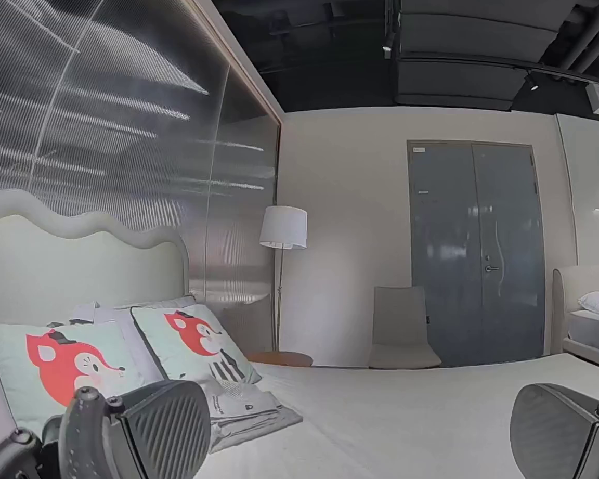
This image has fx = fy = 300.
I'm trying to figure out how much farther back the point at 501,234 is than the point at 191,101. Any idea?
Approximately 0.77 m.
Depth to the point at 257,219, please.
Approximately 2.69 m.
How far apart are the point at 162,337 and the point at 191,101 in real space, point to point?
Approximately 1.44 m.
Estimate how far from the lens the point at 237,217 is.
Approximately 2.36 m.
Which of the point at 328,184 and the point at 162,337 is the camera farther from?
The point at 328,184.
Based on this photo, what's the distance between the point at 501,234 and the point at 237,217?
Approximately 2.49 m.
